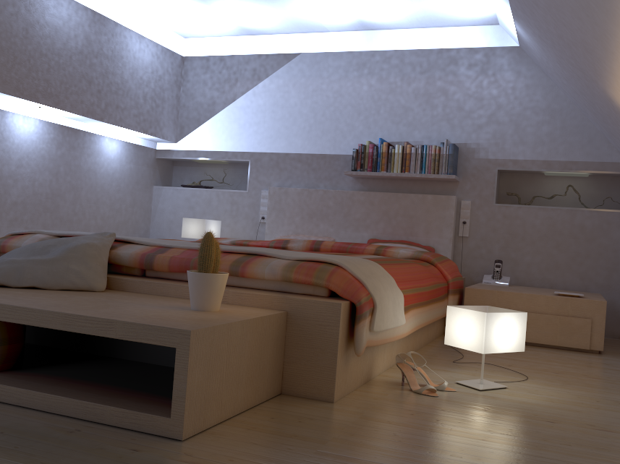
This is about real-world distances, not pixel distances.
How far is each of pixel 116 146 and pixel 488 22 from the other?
131 inches

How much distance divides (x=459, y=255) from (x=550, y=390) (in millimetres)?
2435

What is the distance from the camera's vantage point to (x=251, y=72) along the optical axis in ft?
19.3

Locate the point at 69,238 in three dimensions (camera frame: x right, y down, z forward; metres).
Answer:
(-1.00, 0.03, 2.71)

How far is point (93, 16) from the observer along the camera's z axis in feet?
16.5

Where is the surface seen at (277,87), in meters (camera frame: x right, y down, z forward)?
(-0.29, -1.31, 5.79)

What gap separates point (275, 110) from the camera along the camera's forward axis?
19.0 ft

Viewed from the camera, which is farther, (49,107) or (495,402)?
(49,107)

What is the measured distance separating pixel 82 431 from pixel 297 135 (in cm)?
417

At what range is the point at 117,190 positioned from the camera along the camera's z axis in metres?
5.77

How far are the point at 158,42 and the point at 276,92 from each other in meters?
1.15

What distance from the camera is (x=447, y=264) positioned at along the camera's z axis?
4165 millimetres

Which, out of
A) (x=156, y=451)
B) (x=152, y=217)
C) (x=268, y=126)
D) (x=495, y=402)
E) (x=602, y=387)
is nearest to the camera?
(x=156, y=451)

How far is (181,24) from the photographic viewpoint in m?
5.75

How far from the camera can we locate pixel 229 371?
1994 mm

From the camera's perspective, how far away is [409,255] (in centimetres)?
415

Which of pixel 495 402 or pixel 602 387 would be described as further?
pixel 602 387

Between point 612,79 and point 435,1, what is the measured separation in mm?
1739

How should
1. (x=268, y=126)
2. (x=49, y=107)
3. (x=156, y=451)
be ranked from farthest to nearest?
1. (x=268, y=126)
2. (x=49, y=107)
3. (x=156, y=451)

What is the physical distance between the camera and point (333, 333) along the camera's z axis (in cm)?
230

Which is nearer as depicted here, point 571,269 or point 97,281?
point 97,281

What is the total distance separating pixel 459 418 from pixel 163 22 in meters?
4.71

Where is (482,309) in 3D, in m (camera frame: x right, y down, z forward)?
(0.78, 0.35, 2.89)
